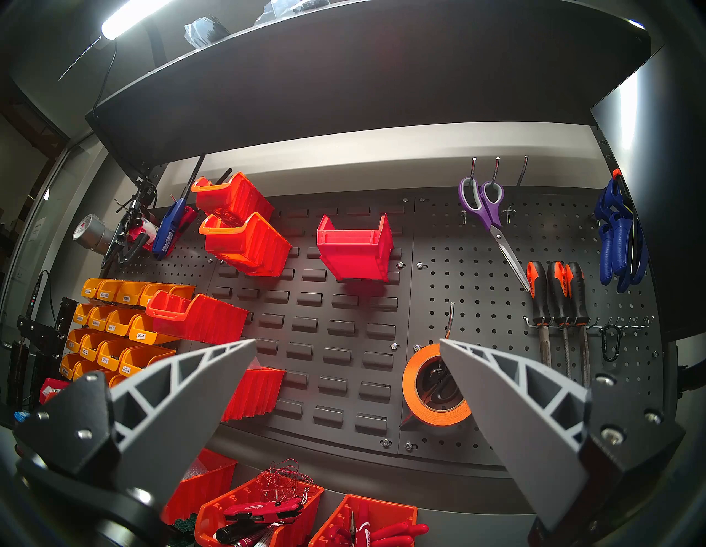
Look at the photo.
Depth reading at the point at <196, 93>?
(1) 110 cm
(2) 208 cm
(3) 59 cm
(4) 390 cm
3
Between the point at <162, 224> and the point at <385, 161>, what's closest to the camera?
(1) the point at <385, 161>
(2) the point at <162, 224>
2
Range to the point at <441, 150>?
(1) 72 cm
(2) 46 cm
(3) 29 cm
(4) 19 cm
1
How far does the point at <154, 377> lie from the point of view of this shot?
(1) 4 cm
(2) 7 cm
2
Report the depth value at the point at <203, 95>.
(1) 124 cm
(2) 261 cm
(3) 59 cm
3
